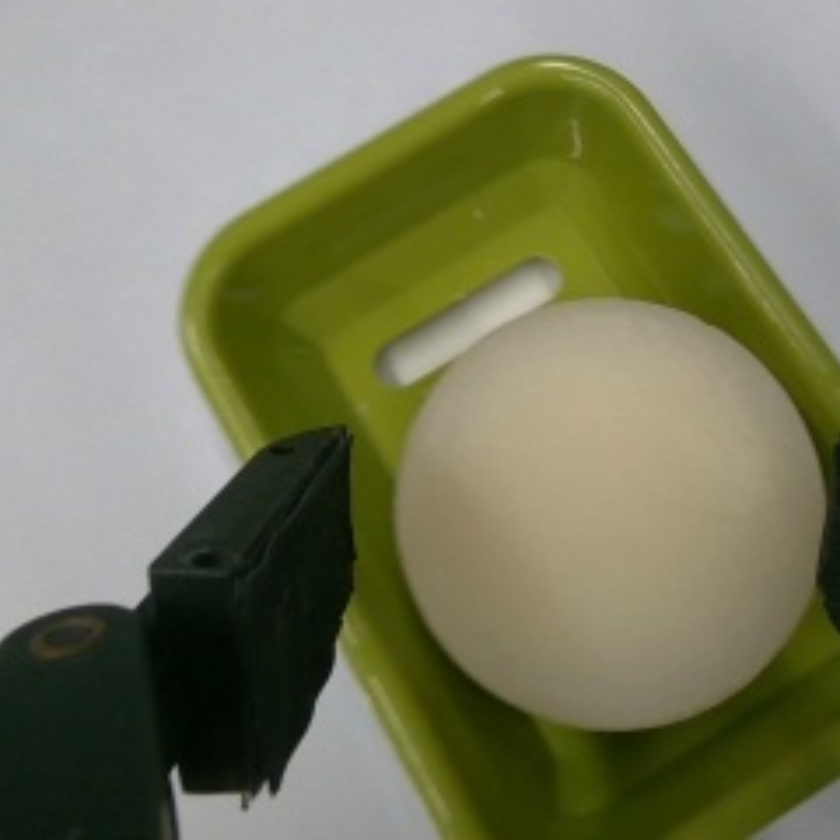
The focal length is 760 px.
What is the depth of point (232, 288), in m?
0.14
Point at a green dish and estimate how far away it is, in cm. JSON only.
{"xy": [281, 299], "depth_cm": 14.6}
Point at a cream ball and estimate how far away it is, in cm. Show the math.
Location: (610, 512)
Opposite edges: (419, 604), (782, 386)
Apparent size = √((782 - 419)² + (604 - 386)²) = 423 px
Real size ≈ 6.7 cm
Distance = focal length × real size / apparent size = 760 × 6.7 / 423 = 12.0 cm
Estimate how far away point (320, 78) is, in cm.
17.9
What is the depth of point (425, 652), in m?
0.13
